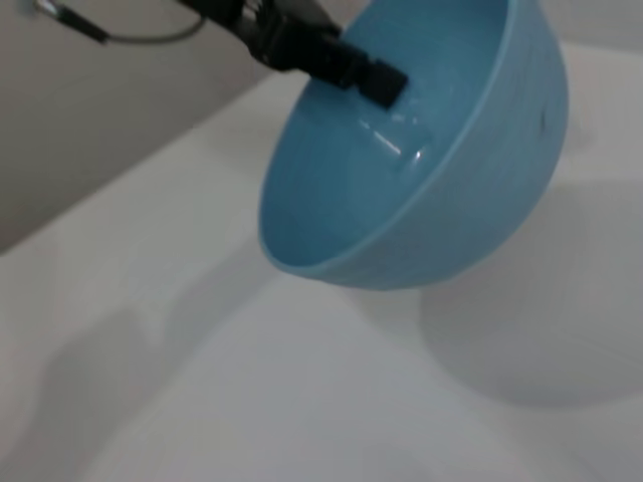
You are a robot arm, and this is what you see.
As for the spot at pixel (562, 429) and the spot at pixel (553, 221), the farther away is the spot at pixel (553, 221).
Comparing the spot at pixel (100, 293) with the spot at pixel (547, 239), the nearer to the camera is the spot at pixel (547, 239).
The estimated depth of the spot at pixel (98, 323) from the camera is 0.461m.
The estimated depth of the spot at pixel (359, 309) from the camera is 0.359m.
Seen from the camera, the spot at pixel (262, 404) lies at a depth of 0.334m.
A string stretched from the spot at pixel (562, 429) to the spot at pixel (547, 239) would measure 0.119m.
